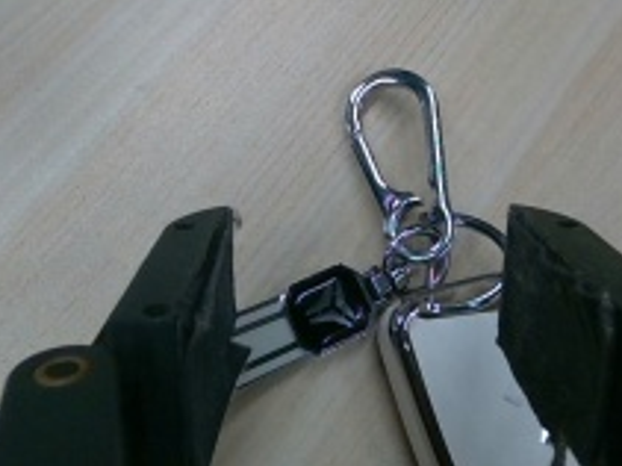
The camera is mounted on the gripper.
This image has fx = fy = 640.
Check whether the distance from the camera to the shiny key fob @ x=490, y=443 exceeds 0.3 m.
No

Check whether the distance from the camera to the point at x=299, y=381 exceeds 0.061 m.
Yes

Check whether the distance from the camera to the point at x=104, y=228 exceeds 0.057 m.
Yes

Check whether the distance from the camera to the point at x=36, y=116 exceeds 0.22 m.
No

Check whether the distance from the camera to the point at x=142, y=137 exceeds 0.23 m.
No

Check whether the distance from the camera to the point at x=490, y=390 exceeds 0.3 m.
No

